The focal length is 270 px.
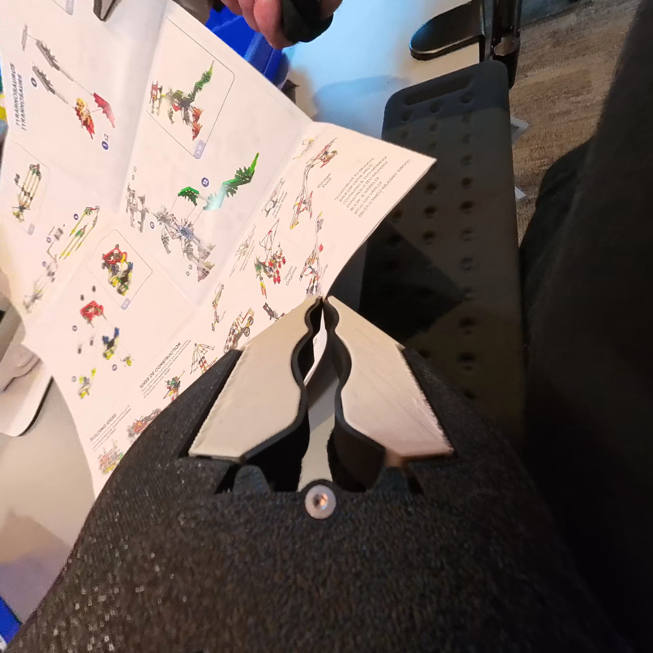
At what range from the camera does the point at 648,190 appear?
76 mm

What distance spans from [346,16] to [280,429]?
54.7 cm

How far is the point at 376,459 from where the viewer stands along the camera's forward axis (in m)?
0.07

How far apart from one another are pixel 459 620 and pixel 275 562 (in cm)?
2.8

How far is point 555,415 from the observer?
0.12 meters

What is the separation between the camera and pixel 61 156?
0.25 metres

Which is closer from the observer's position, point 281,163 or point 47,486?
point 281,163

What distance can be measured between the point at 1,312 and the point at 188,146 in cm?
142.4

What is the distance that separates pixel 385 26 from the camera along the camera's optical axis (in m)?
0.33

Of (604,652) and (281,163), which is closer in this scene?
(604,652)

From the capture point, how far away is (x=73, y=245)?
269mm

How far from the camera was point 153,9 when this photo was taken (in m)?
0.20

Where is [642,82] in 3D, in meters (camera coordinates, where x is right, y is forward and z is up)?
(0.090, 0.078, 0.069)

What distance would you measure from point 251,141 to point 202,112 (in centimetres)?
4.3

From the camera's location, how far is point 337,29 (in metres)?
0.37

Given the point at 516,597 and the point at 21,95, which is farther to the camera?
the point at 21,95

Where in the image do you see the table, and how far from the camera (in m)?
[38,469], 0.307 m

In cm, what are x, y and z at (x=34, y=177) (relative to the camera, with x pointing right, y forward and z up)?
(-27.7, 26.0, 14.1)
